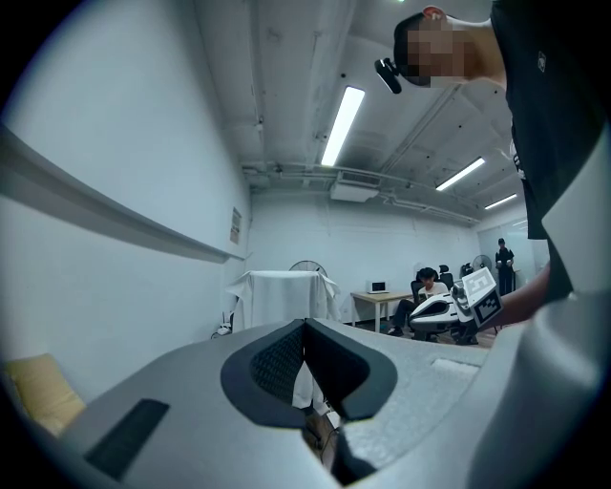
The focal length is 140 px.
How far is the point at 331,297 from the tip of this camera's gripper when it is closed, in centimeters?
51.6

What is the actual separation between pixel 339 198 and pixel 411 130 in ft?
6.630

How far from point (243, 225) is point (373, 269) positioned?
302.8 centimetres

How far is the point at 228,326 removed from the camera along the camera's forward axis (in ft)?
5.693

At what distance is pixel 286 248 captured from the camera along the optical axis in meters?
3.032

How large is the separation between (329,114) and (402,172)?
2678mm

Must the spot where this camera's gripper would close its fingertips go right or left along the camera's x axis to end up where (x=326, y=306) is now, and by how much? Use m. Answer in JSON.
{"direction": "right", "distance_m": 0.071}

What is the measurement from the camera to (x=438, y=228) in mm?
3801

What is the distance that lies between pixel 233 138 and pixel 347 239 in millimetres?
2965

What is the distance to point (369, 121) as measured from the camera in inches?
72.39

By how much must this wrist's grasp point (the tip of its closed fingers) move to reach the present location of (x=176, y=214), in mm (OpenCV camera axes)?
(-1034, -301, 791)

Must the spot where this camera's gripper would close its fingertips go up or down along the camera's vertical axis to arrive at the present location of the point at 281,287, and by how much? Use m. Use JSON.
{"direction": "down", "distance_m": 0.093}

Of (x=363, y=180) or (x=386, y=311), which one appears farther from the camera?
(x=386, y=311)

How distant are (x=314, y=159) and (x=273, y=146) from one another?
0.786 m

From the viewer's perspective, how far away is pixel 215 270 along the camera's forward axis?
1793mm

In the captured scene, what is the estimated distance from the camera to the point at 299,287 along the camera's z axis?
0.508m

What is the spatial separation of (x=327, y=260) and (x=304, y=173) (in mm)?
1900

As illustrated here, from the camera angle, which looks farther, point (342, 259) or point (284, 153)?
point (342, 259)

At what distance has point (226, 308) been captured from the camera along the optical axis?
6.524 feet

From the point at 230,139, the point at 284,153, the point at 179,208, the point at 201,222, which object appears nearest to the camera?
the point at 179,208

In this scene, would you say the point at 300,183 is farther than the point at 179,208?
Yes

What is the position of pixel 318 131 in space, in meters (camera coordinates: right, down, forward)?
(0.190, -1.778, 1.894)

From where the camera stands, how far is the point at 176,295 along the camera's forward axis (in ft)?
3.297

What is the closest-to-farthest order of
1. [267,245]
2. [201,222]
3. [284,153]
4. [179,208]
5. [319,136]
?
[179,208] < [201,222] < [319,136] < [284,153] < [267,245]

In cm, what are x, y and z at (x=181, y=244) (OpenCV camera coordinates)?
(-118.3, -1.6, 112.8)

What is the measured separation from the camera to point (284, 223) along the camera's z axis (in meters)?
3.133

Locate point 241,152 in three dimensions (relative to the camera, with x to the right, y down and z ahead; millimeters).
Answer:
(-1104, -1589, 2081)
